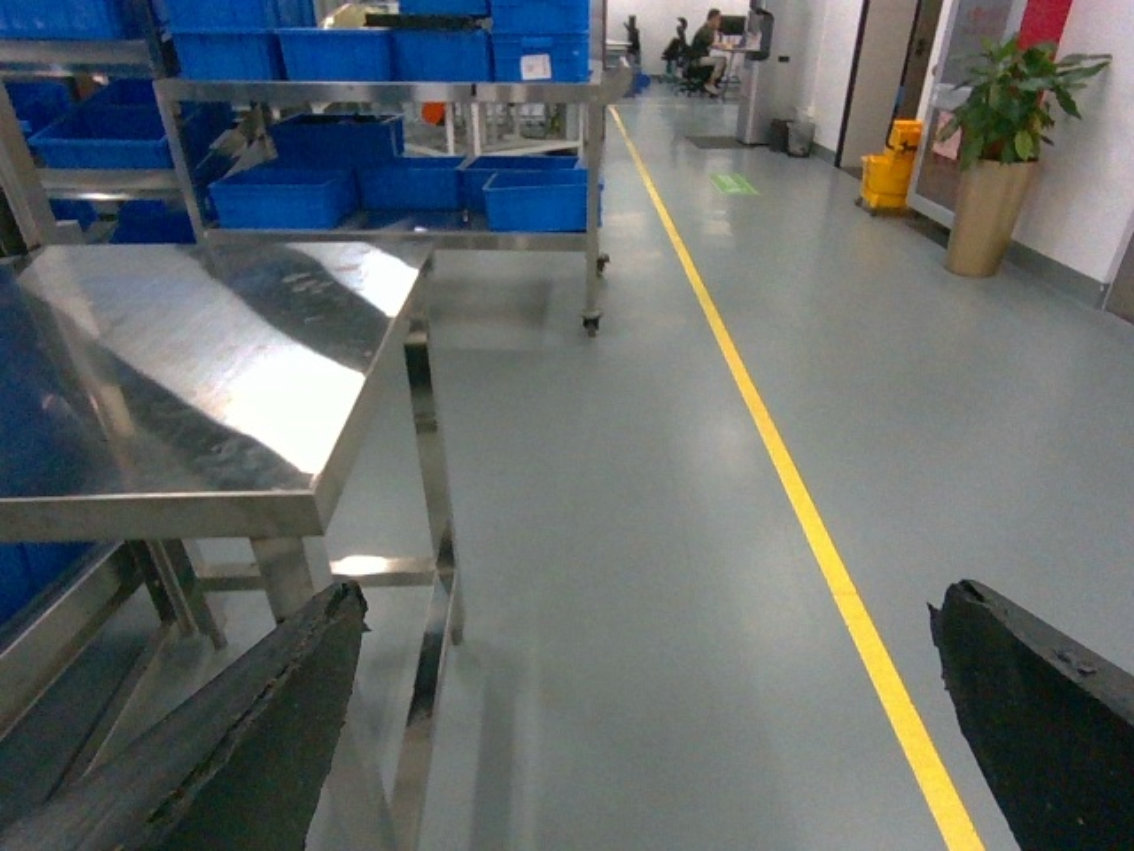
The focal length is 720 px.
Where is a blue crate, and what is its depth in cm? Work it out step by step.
Location: (463, 52)
Endpoints: (396, 55), (489, 55)
Span in the image = 489 - 396 = 93 px
Real span ~ 32.3 cm
Depth = focal length * real span / span in the image = 720 * 32.3 / 93 = 250.1 cm
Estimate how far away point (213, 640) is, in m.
1.376
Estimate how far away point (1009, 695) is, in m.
0.084
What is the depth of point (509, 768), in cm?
117.2
